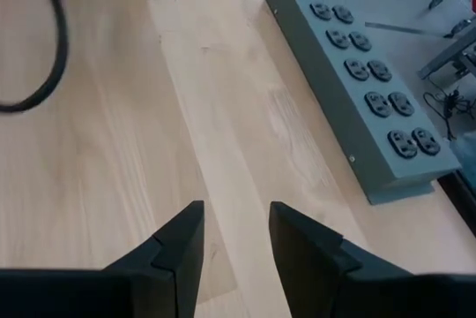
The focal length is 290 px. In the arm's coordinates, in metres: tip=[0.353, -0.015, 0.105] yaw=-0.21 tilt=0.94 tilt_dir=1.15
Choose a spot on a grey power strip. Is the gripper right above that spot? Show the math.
Grey power strip: at (397, 151)
Going straight down, the gripper lands at: (183, 268)
Offset right in the picture ≈ 0.201 m
Offset up in the picture ≈ 0.114 m
Picture right, in the arm's axes = (cos(yaw), sin(yaw)) = (cos(-0.21), sin(-0.21)) = (0.978, -0.208)
Picture up, in the arm's axes = (-sin(yaw), cos(yaw)) = (0.208, 0.978)
Move = offset right × picture right + offset up × picture up = 0.201 × (0.978, -0.208) + 0.114 × (0.208, 0.978) = (0.220, 0.070) m
New position = tip + move = (0.353, -0.015) + (0.220, 0.070) = (0.573, 0.055) m
Distance to move = √(0.220² + 0.070²) = 0.231 m
Lined up (within 0.02 m)? 0.231 ≥ 0.02, so no
